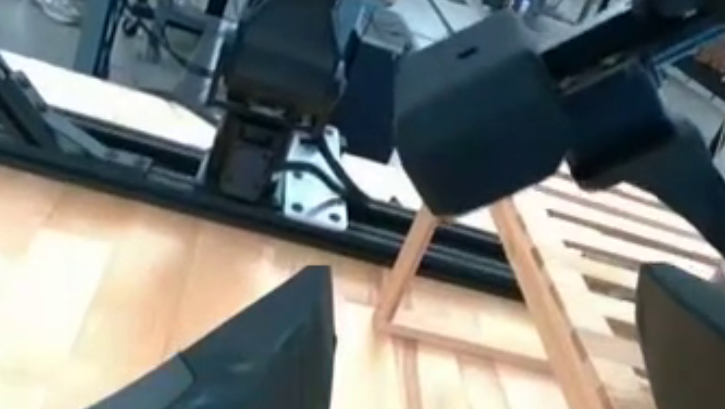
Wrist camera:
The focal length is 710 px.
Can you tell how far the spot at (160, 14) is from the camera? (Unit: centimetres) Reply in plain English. Roughly 260.1 cm.
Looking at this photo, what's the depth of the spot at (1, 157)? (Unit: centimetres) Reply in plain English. Approximately 50.4 cm.
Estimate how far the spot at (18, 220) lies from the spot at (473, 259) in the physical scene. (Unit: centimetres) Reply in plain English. They're about 32.6 cm apart.
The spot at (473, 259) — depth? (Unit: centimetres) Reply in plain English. 56.7 cm or so.
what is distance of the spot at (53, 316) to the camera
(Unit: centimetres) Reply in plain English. The camera is 39.8 cm from the spot at (53, 316).
